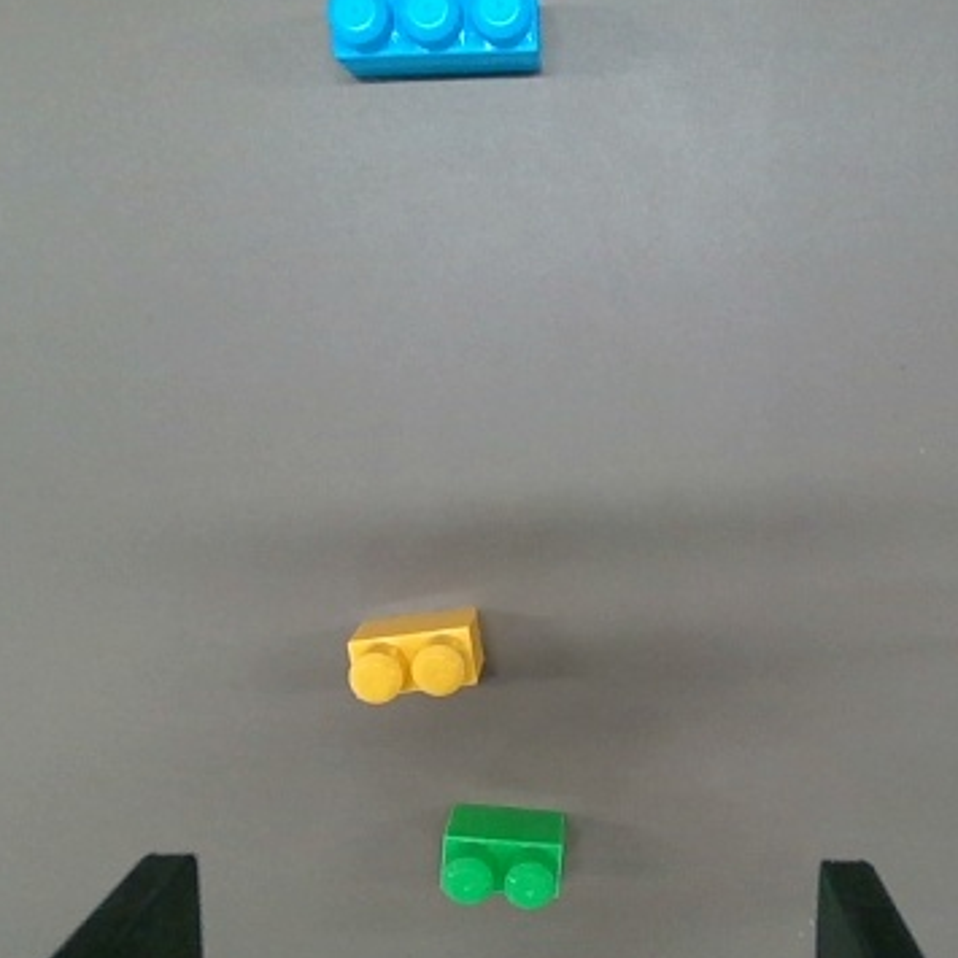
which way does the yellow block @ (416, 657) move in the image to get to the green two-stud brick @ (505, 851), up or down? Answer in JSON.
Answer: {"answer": "down"}
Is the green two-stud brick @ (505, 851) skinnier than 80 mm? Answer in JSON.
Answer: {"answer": true}
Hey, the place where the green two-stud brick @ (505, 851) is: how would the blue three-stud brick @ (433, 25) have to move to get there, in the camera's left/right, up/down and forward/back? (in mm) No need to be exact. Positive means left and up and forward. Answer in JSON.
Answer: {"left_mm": -26, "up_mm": -390, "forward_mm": 85}
